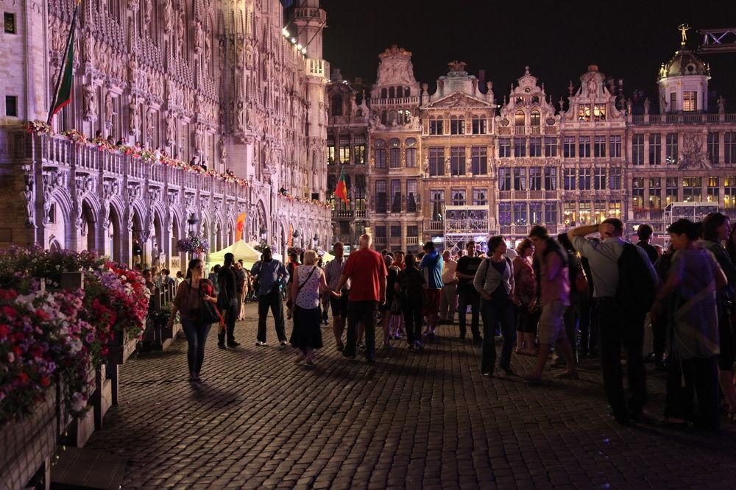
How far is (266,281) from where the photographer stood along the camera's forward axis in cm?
1567

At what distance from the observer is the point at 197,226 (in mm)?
33906

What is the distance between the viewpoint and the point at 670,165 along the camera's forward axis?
63312mm

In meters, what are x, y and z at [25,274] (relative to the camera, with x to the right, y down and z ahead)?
(-2.37, 0.21, 6.25)

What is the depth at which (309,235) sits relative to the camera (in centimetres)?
5644

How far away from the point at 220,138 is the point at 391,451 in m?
35.5

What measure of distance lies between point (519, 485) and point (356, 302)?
24.1ft

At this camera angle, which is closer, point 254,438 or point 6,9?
point 254,438

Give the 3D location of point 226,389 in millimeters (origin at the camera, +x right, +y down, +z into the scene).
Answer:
(-1643, 1677, 10453)

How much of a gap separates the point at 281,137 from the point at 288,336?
110 ft

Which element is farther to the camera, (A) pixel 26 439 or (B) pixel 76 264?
(B) pixel 76 264

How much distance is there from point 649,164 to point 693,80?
7323mm

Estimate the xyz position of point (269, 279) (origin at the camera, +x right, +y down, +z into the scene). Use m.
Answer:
(-1.71, 0.59, 15.66)

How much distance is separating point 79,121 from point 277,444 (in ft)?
69.7

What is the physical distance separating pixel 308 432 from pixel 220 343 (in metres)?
7.74

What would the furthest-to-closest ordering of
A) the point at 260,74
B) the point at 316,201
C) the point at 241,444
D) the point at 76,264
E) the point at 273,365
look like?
the point at 316,201 → the point at 260,74 → the point at 273,365 → the point at 76,264 → the point at 241,444

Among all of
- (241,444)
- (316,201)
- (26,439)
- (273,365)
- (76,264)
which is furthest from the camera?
(316,201)

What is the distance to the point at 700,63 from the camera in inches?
2574

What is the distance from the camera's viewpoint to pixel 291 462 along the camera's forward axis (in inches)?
267

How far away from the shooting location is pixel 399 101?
63562 mm

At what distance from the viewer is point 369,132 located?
208 ft

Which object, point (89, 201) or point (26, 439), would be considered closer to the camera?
point (26, 439)

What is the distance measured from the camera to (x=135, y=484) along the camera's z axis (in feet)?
20.5
